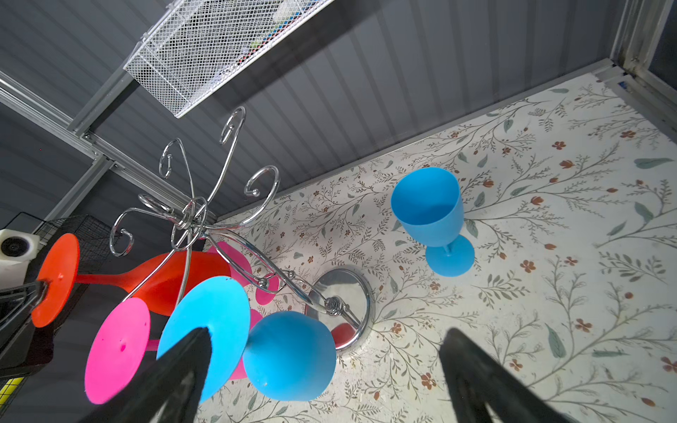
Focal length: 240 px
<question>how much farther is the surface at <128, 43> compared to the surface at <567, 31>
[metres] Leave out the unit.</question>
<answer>0.069</answer>
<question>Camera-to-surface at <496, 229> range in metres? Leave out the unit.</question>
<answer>0.384</answer>
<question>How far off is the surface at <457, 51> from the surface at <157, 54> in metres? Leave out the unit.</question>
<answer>0.541</answer>
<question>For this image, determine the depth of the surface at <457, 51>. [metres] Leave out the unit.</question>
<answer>0.465</answer>
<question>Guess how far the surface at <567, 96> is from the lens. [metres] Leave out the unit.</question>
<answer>0.433</answer>
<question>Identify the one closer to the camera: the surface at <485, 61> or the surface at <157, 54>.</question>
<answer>surface at <157, 54></answer>
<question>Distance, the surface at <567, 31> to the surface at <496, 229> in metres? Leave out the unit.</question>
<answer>0.372</answer>
